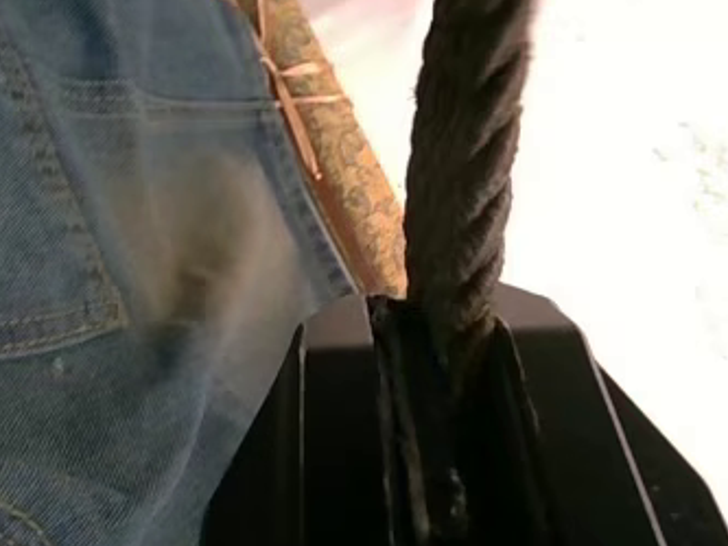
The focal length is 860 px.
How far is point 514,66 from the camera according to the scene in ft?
0.230

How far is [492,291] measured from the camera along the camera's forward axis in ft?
0.249

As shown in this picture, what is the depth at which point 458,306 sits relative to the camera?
0.245 feet

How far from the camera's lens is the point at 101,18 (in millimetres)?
411

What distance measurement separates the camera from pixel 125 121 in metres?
0.411

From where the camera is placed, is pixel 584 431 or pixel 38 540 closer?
pixel 584 431

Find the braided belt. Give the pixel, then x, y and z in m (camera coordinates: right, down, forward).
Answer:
[471, 116], at (0.009, -0.012, 0.070)

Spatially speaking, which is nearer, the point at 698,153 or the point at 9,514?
the point at 9,514

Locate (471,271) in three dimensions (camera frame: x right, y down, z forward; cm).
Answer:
(0.9, 0.0, 7.4)

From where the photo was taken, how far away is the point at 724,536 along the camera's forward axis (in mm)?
63

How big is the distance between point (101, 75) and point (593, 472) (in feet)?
1.257

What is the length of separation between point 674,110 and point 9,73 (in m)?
0.553

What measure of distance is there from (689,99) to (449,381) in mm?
716

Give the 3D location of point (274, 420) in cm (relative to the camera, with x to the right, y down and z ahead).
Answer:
(-0.7, 1.2, 6.8)

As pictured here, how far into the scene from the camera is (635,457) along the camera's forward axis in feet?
0.214

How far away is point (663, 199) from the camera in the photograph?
73.0 cm
